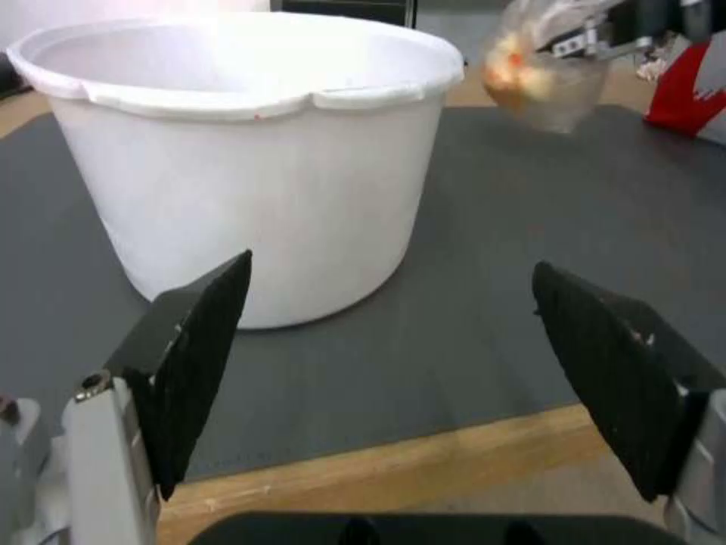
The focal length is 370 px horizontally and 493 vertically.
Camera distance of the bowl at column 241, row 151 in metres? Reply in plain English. It's about 0.136 m away.
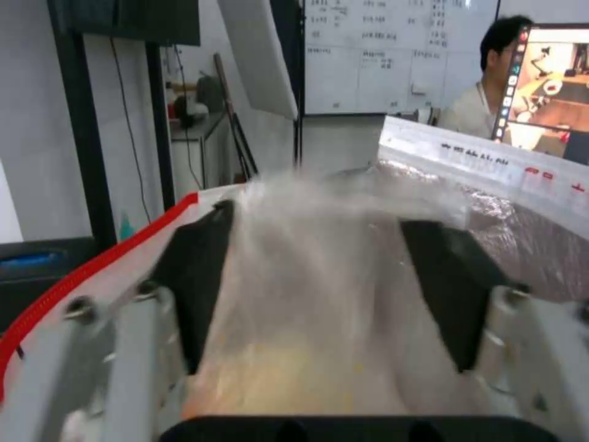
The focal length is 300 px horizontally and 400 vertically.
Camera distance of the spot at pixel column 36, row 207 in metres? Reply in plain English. It's about 0.693 m away.
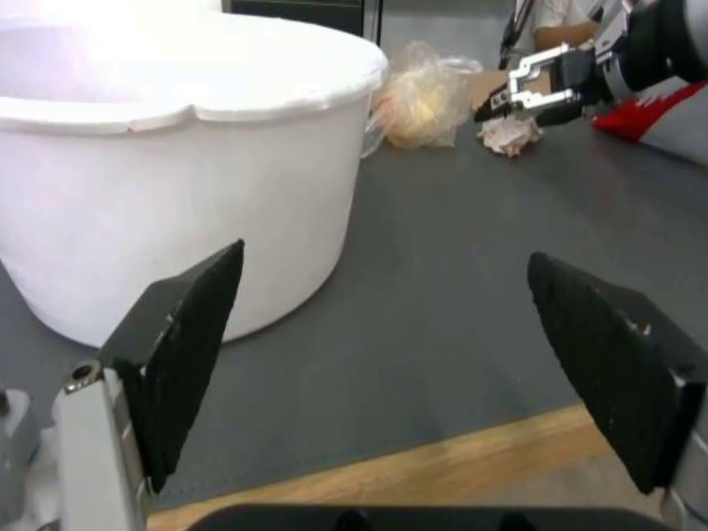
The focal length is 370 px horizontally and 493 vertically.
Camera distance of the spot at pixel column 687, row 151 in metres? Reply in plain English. It's about 0.437 m away.
